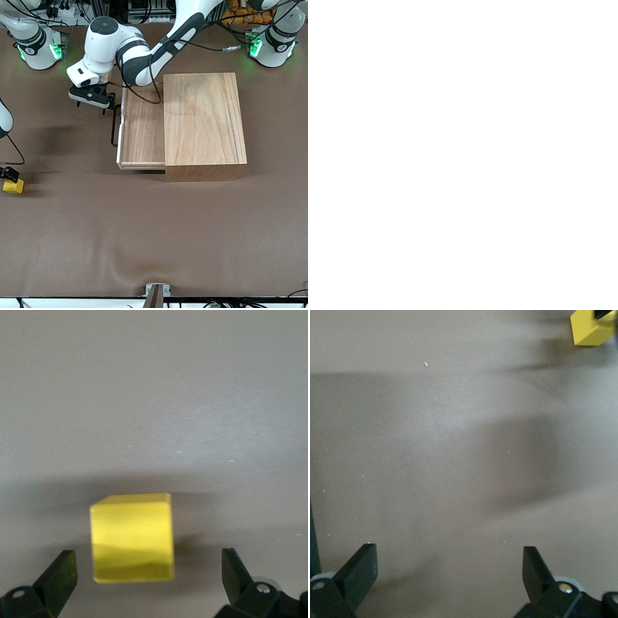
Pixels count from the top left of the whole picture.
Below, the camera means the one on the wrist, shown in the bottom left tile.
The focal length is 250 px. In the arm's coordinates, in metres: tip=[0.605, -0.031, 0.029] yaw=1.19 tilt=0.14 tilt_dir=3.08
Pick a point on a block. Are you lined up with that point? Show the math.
Block: at (131, 538)
Going straight down, the gripper lands at: (149, 555)
Gap right in the picture ~ -0.010 m
Gap up in the picture ~ 0.014 m
Picture right, in the arm's axes = (cos(yaw), sin(yaw)) = (cos(1.19), sin(1.19)) = (0.372, 0.928)
Picture up, in the arm's axes = (-sin(yaw), cos(yaw)) = (-0.928, 0.372)
Move = gap right * picture right + gap up * picture up = -0.010 * (0.372, 0.928) + 0.014 * (-0.928, 0.372) = (-0.017, -0.004) m
New position = tip + move = (0.605, -0.031) + (-0.017, -0.004) = (0.588, -0.035) m
Distance to move = sqrt((-0.017)**2 + (-0.004)**2) = 0.017 m
Lined up (within 0.02 m)? 0.017 < 0.02, so yes
